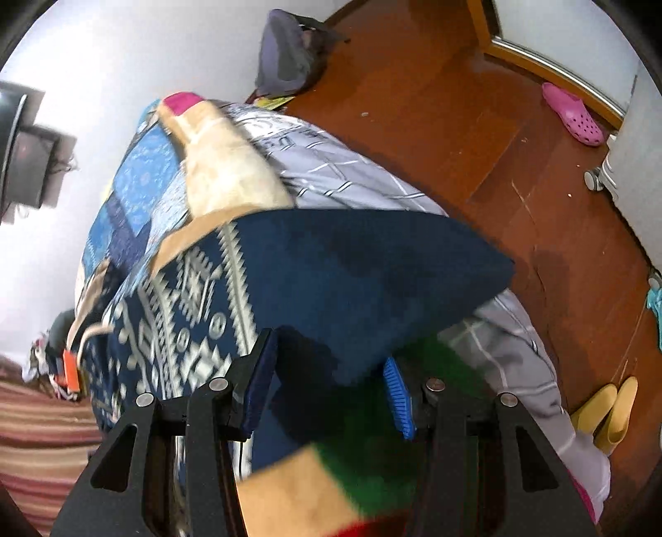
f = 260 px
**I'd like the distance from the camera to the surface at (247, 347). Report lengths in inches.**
~4.8in

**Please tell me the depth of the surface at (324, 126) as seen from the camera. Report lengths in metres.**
~0.863m

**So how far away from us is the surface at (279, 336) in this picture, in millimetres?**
~118mm

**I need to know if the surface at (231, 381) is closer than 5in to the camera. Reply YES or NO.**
YES

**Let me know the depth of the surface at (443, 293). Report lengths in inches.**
~4.2in

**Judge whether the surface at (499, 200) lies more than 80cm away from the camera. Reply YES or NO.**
NO

